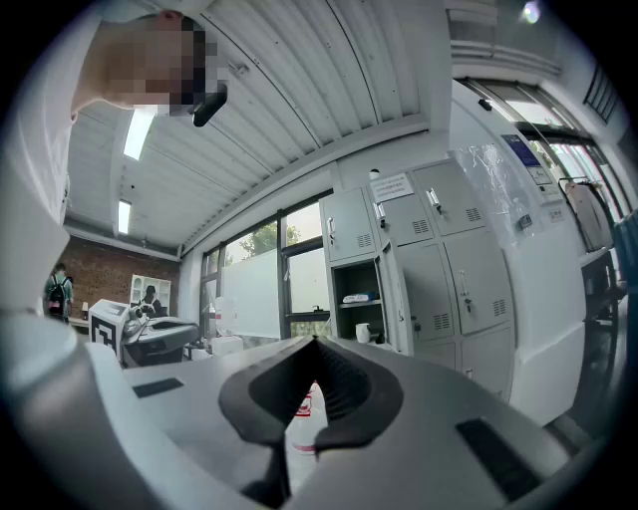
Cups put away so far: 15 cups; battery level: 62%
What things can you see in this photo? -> There are grey metal lockers, a white cup, windows, ceiling lights, a brick wall, a few people and the black jaws of a gripper.
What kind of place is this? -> It is an indoor room with a white ridged ceiling, large windows and a row of grey metal lockers.
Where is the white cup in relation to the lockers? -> The white cup is inside the locker with the open door, below a shelf.
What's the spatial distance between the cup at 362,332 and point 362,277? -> 0.49 meters
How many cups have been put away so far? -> 15 cups have been put away so far.
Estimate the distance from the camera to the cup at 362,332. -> 0.69 meters
